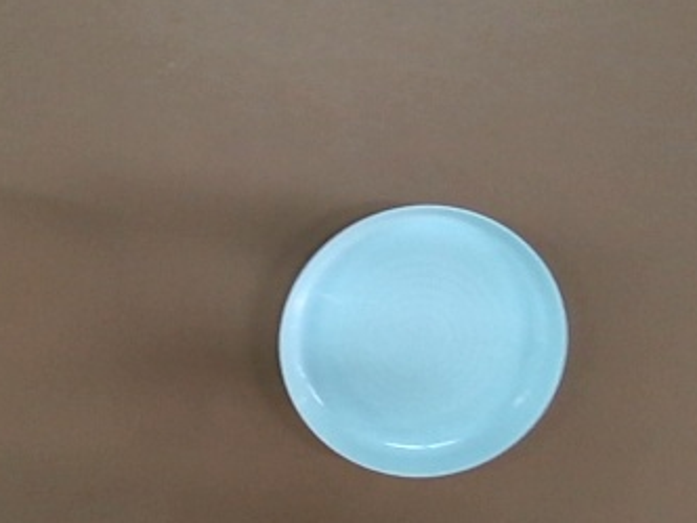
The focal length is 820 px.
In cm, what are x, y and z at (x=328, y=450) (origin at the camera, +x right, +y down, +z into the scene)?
(-1.4, 13.1, 55.6)

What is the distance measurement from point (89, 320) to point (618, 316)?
1.147ft

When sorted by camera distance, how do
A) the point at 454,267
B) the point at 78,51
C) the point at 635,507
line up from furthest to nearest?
the point at 635,507 → the point at 454,267 → the point at 78,51

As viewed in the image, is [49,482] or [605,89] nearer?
[605,89]

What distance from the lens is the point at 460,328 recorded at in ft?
1.771

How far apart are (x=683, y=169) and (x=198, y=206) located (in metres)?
0.307

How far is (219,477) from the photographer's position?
1.828 feet

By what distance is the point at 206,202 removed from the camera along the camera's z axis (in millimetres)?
516

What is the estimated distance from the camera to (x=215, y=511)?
0.563 meters

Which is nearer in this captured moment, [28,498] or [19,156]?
[19,156]

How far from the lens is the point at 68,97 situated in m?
0.497

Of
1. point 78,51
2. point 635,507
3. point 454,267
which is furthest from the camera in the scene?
point 635,507

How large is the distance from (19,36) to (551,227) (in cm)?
35.2

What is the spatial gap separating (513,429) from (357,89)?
24.3 cm

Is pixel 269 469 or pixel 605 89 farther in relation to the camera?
pixel 269 469

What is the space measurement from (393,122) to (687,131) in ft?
0.600

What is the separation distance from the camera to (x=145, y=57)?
49.5 centimetres

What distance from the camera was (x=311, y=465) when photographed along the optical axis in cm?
55.8

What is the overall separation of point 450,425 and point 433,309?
3.20 inches

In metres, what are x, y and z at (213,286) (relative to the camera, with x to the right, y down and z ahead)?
(-0.089, 0.017, 0.528)

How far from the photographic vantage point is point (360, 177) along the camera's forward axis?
517mm

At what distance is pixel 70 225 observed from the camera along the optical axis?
0.515 meters

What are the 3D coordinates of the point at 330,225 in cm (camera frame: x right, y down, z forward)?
(-1.2, -2.2, 52.3)
